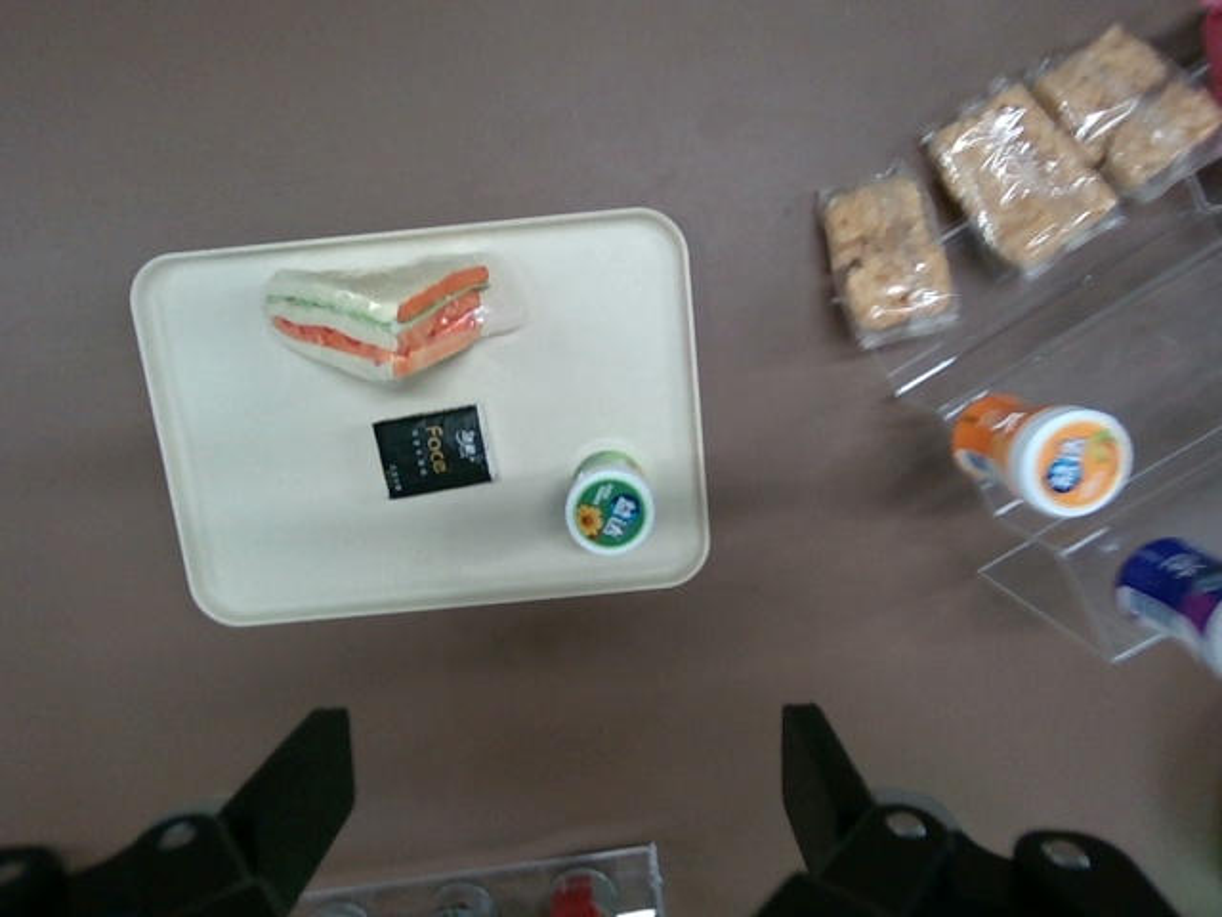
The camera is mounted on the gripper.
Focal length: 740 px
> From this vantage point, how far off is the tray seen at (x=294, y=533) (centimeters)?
53.4 centimeters, roughly.
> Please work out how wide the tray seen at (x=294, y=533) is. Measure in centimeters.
Around 26.8 centimeters, I'd say.
